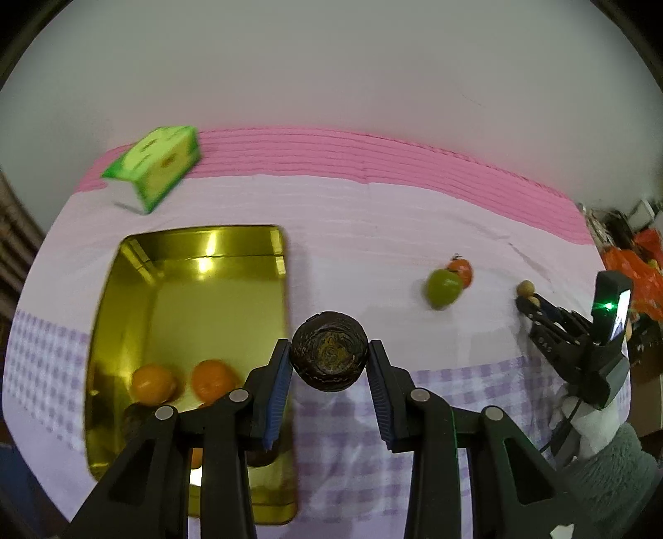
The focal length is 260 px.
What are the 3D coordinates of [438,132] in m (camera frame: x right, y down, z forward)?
(0.197, -0.272, 0.379)

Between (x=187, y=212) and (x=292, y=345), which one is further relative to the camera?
(x=187, y=212)

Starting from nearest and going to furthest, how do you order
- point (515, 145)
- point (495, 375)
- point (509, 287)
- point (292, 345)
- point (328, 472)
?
point (292, 345)
point (328, 472)
point (495, 375)
point (509, 287)
point (515, 145)

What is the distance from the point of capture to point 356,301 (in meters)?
0.239

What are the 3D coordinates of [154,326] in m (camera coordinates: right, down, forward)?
(-0.167, 0.042, 0.200)

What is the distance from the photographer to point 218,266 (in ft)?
0.784

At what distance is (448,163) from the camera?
1.276ft

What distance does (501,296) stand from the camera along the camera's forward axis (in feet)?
0.852

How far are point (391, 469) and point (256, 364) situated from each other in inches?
5.71

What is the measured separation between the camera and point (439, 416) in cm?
6.3

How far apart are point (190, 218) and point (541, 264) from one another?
503 millimetres

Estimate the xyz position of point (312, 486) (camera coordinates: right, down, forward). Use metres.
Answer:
(-0.014, 0.160, 0.152)

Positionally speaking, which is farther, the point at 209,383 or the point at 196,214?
the point at 196,214

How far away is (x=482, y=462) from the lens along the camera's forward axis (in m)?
0.049

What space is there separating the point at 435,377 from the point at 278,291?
16.7cm

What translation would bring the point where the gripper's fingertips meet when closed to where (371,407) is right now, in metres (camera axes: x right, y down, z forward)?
(0.034, 0.068, 0.059)

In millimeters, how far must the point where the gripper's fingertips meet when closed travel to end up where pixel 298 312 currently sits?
101

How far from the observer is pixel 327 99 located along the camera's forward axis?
0.342m

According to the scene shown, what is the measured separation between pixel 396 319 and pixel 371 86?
0.359 metres

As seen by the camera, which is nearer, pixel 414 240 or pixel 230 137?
pixel 414 240

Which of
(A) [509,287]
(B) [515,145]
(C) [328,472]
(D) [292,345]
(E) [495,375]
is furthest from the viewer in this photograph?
(B) [515,145]

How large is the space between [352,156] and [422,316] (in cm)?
26.1

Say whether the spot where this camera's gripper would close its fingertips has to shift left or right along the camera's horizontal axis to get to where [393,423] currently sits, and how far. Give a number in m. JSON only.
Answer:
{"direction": "right", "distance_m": 0.019}

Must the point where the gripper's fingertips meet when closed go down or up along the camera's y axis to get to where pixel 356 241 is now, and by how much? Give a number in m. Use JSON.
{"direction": "up", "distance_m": 0.079}

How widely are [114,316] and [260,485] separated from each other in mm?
197

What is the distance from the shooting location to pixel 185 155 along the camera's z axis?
290 mm

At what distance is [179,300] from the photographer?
216mm
